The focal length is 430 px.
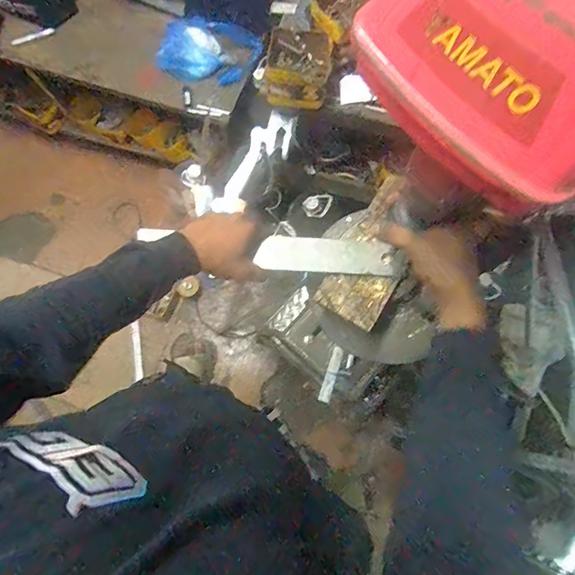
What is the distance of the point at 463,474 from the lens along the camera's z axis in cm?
126.3

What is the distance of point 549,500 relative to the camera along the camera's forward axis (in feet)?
3.585

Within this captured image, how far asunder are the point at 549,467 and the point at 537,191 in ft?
3.754

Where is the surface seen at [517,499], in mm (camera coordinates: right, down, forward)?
(602, 553, 1150)

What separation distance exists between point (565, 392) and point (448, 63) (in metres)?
1.147

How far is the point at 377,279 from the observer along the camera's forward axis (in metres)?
0.605

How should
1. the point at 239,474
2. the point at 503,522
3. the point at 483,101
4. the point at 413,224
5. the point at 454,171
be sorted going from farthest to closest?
the point at 503,522 → the point at 239,474 → the point at 413,224 → the point at 454,171 → the point at 483,101

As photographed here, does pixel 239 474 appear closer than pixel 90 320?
No

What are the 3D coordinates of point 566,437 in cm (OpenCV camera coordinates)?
(69.1, 36.9, 107.7)

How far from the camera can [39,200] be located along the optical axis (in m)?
1.814

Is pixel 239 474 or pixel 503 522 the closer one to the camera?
pixel 239 474

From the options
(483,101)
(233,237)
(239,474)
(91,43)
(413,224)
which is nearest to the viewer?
(483,101)

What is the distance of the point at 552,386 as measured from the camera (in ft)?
3.721

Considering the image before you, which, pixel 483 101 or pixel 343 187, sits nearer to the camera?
pixel 483 101

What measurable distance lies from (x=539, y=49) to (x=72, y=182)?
1.842m

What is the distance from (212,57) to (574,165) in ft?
4.081

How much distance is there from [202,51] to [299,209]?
537 mm

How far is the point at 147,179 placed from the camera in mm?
1642

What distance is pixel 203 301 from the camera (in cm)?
156.0

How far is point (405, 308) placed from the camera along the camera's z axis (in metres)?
0.659

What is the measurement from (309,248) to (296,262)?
0.089ft

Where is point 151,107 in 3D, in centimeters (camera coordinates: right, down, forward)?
(-44.6, -59.2, 137.5)

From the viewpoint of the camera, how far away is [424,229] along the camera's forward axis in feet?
1.509
